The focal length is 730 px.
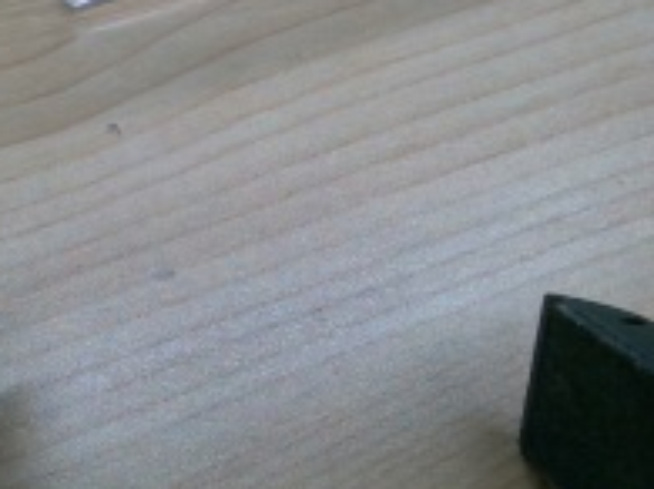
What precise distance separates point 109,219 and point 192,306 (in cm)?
2.1

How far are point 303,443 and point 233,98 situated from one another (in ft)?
0.214

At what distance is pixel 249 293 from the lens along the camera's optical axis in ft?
0.371

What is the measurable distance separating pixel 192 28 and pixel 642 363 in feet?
0.336

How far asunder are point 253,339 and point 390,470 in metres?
0.027

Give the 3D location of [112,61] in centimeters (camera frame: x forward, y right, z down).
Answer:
(13.4, -4.1, -3.5)

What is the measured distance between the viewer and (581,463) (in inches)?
3.32

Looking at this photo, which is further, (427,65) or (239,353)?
(427,65)

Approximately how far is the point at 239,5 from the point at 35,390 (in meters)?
0.088

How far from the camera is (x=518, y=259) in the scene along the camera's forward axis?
4.93 inches

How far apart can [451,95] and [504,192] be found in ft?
0.074

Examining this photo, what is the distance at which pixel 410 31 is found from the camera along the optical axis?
0.493 feet

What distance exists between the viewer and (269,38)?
144 millimetres

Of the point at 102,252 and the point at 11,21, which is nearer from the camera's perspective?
the point at 102,252

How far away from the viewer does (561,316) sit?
0.287 feet

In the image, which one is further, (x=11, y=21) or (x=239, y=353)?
(x=11, y=21)

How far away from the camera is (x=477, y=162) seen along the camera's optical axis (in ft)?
0.443

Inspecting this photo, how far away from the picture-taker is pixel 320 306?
0.374 feet

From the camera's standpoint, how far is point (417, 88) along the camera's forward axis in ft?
0.467

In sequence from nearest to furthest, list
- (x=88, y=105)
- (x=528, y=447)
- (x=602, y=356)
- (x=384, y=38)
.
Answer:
(x=602, y=356)
(x=528, y=447)
(x=88, y=105)
(x=384, y=38)

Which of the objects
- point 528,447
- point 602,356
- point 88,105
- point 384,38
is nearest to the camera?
point 602,356

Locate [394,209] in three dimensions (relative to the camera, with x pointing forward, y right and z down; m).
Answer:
(0.127, 0.010, -0.006)

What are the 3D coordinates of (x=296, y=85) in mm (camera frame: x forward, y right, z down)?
(138, -6, -29)
